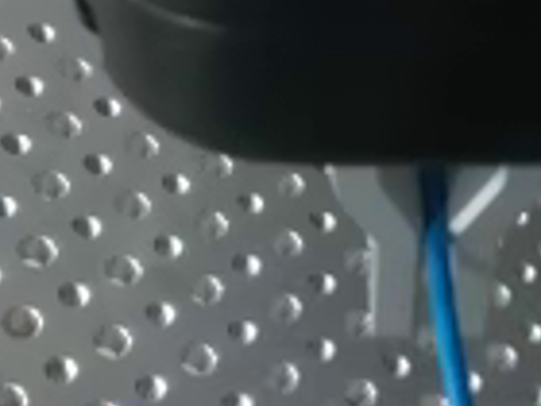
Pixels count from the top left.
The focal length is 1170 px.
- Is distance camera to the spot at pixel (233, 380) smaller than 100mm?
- Nope.
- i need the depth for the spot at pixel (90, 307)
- 270mm.
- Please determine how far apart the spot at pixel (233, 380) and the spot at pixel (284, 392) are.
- 12mm.
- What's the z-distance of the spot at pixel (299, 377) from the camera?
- 276mm.
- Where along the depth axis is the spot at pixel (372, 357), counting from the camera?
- 287mm.
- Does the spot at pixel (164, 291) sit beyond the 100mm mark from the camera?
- Yep.
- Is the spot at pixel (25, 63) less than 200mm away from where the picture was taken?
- Nope.
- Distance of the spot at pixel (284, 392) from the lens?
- 272mm.
